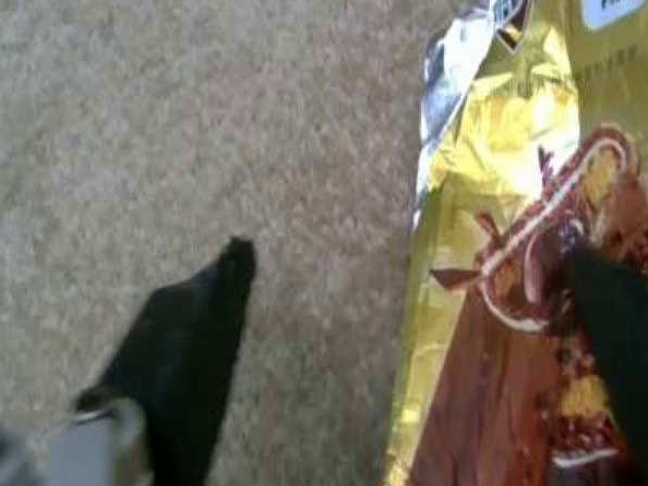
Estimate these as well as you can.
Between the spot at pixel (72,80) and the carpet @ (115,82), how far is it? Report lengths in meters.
0.018 meters

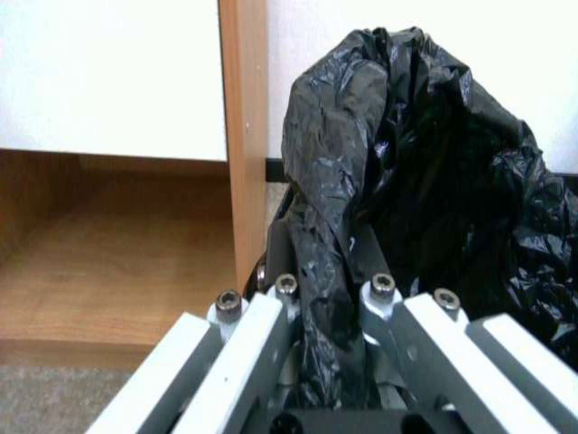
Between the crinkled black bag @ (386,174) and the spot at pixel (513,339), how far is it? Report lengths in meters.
0.088 meters

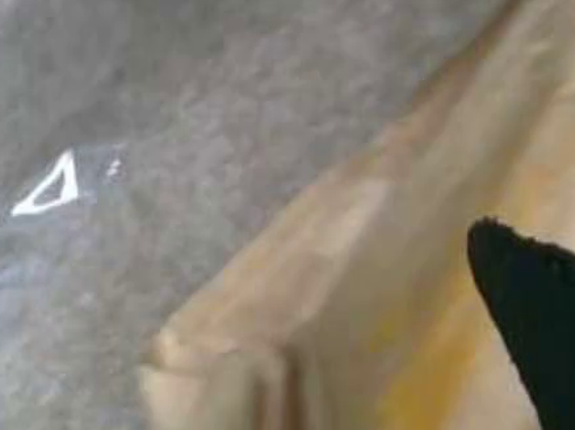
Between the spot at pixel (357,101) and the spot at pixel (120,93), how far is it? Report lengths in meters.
0.107 meters

